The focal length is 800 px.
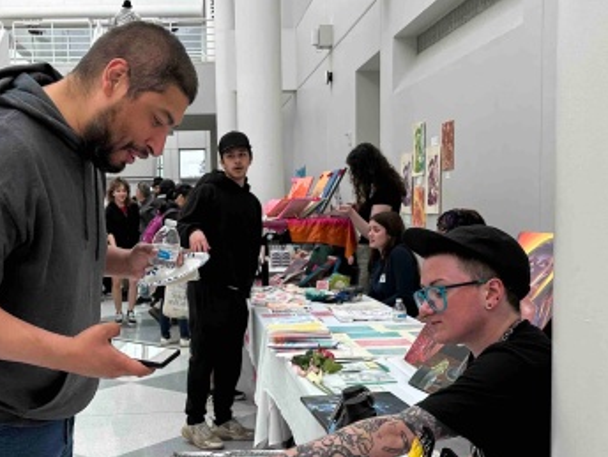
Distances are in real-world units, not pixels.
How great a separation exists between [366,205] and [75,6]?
68.6 feet

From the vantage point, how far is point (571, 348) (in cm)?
113

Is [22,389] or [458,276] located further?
[458,276]

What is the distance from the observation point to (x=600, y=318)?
3.47 ft

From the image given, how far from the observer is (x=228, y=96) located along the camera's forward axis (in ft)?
33.6

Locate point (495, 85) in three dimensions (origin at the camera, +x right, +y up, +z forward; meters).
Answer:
(0.92, 0.68, 4.08)

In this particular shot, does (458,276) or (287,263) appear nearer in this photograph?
(458,276)

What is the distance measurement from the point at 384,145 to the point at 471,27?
1.91 m

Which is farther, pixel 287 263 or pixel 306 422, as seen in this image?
pixel 287 263

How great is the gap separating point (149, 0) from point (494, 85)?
22699 mm

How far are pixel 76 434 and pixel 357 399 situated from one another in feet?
8.68

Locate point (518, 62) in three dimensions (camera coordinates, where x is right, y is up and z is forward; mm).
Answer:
(950, 734, 3786)

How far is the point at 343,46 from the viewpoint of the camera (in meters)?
8.61

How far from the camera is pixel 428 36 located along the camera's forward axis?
5.71 metres

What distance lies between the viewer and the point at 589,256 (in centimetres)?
108

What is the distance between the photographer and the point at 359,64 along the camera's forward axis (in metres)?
7.65

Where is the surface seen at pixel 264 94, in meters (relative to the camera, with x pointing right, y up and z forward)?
(-0.35, 1.13, 6.91)

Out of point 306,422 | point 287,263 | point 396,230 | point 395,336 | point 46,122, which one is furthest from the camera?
point 287,263

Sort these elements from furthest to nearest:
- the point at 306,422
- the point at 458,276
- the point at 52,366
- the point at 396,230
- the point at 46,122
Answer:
the point at 396,230, the point at 306,422, the point at 458,276, the point at 46,122, the point at 52,366

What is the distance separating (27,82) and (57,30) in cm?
2044

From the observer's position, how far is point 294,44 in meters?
12.7

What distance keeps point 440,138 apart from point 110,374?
4.11 m

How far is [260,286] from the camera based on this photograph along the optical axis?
18.0ft
